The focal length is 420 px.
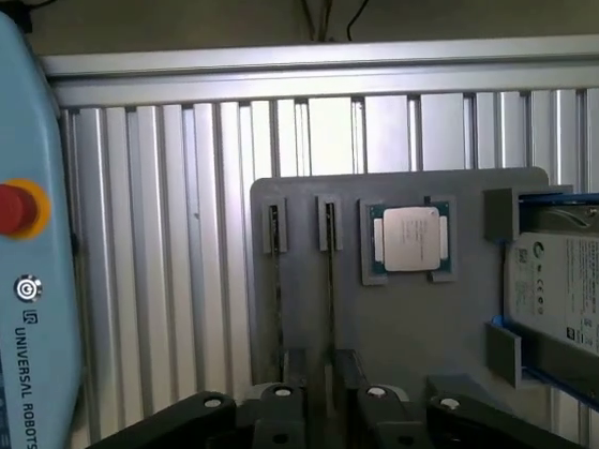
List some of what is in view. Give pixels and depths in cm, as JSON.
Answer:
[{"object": "gray tray", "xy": [418, 338], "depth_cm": 29.6}, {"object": "processor", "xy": [409, 239], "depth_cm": 28.1}, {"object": "ram", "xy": [331, 299], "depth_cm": 29.1}]

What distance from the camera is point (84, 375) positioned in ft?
0.960

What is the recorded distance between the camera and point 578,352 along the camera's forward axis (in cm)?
22.1

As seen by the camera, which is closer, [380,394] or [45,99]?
[380,394]

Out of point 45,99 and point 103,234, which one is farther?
point 103,234

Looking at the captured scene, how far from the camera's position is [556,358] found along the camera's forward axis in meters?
0.239

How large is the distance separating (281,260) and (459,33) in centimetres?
106.2

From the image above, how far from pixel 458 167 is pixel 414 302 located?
10.0cm

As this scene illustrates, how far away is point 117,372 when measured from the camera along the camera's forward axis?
11.76 inches

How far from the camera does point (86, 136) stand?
0.967 ft

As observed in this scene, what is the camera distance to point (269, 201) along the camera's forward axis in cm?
27.1

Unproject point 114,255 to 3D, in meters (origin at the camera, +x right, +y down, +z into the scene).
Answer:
(-0.134, 0.022, 0.299)

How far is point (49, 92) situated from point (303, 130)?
16.7 cm

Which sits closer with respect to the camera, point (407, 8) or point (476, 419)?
point (476, 419)

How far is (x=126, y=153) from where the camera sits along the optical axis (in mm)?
298

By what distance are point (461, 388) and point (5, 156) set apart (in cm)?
32.3

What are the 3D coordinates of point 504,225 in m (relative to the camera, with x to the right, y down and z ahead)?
(0.130, 0.001, 0.270)

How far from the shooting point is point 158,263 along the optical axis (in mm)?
299
